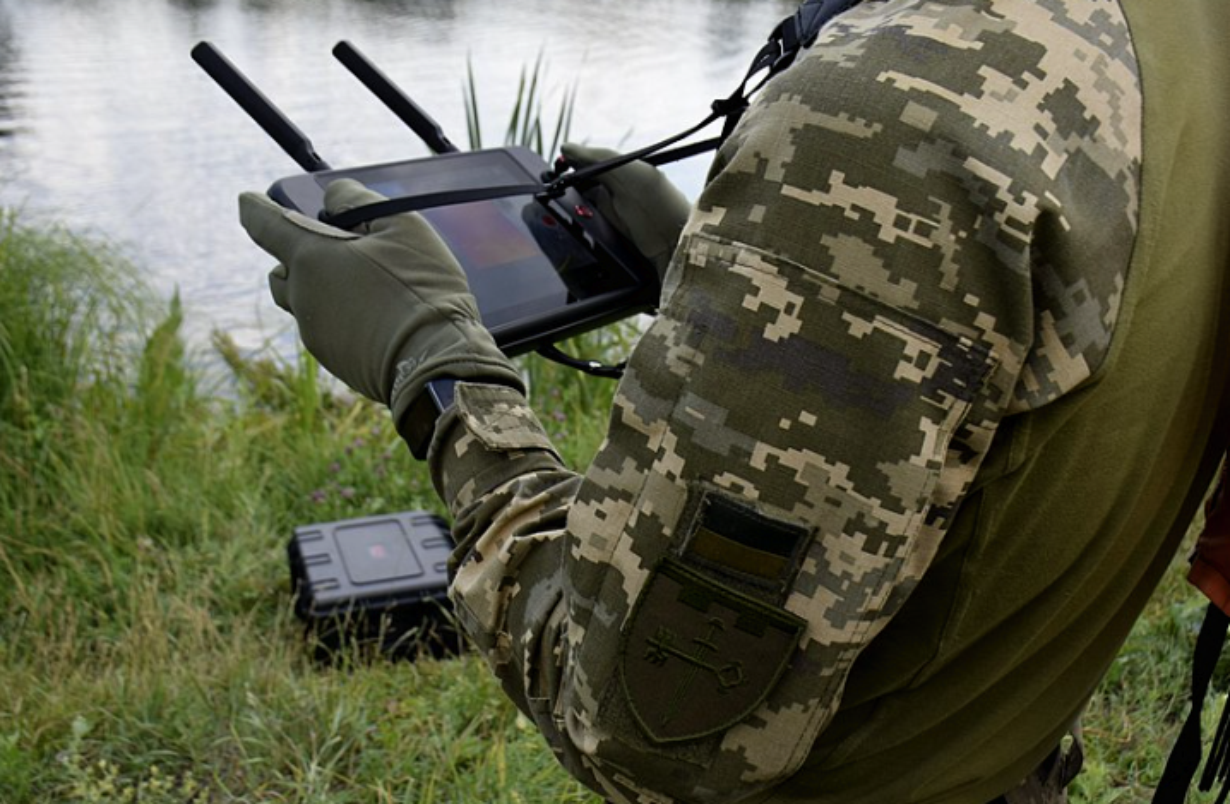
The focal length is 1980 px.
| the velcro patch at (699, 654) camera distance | 33.8 inches |
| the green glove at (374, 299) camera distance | 42.5 inches |
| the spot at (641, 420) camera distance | 33.4 inches |
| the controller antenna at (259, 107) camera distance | 47.0 inches |
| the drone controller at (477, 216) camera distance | 46.1 inches |
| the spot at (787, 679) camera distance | 33.9 inches |
